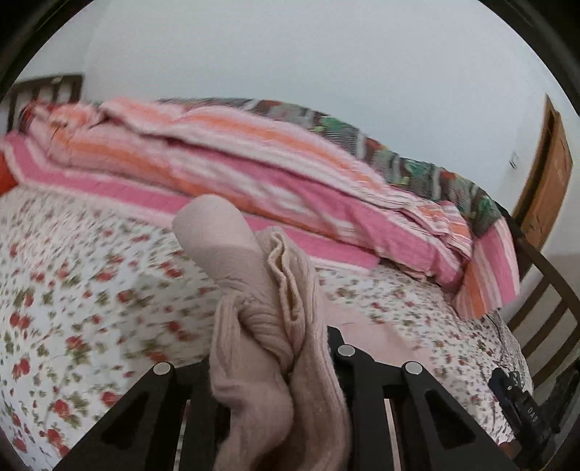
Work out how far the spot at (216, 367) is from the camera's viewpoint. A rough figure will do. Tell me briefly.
I'd estimate 6 centimetres.

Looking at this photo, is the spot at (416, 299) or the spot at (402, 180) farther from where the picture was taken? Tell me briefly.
Probably the spot at (402, 180).

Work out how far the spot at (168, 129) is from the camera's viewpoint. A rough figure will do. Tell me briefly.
It's 35 centimetres away.

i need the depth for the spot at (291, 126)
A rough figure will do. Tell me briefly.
Close to 44 centimetres.

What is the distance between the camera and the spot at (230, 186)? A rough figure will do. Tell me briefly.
It's 41 centimetres away.

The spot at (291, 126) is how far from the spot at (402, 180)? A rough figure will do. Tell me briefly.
~34 centimetres

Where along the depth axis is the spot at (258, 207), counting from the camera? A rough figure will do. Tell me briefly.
Close to 44 centimetres.

